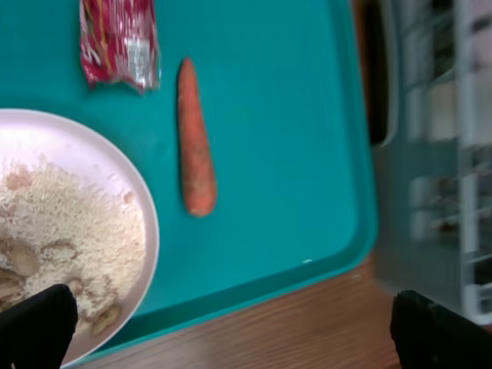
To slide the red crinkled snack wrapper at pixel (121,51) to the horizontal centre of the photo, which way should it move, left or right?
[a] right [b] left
[a] right

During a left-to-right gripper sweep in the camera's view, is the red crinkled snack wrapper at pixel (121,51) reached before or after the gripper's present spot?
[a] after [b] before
[b] before

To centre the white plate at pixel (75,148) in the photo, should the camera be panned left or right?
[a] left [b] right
[a] left

